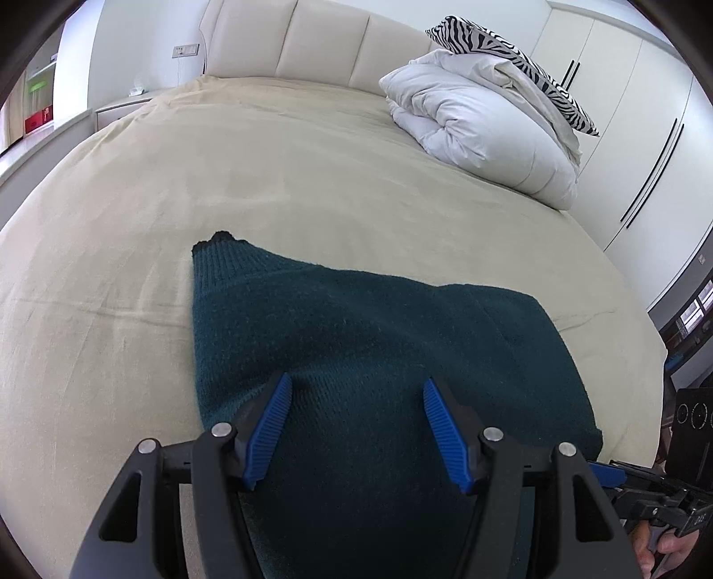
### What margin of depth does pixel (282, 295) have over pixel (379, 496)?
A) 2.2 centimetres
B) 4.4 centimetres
B

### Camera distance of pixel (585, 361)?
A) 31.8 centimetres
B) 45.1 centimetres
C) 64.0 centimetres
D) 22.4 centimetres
D

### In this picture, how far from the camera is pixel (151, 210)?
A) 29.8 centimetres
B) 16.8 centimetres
B

